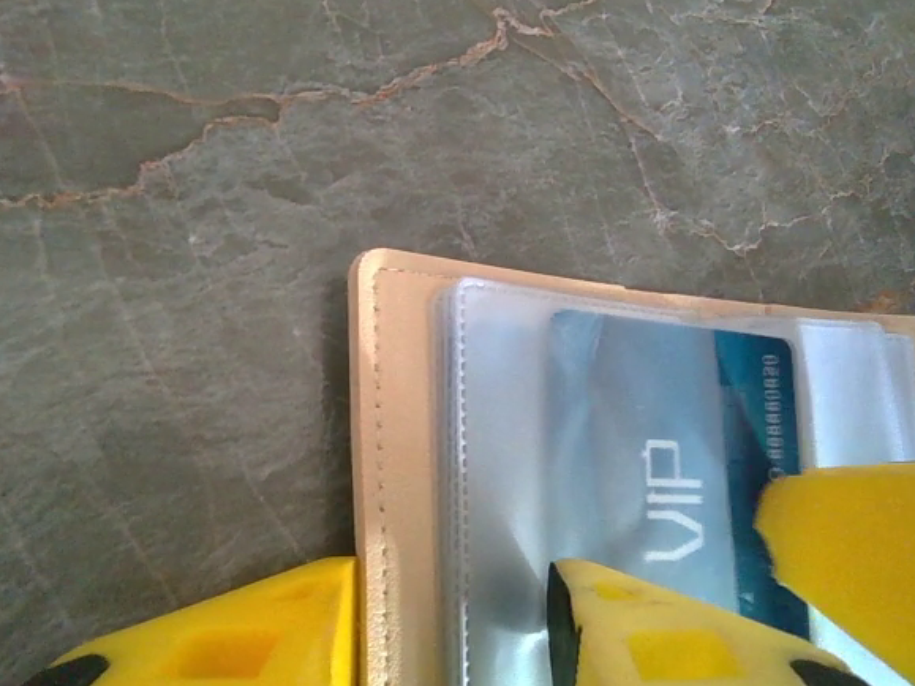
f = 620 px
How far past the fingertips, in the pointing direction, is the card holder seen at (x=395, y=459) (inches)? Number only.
0.2
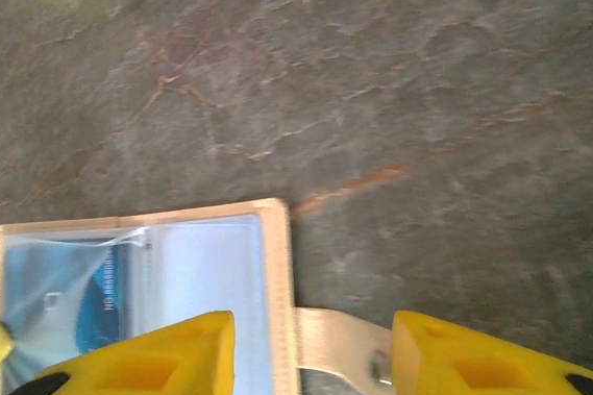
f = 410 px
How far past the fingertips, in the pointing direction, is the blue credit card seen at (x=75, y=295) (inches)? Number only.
2.8
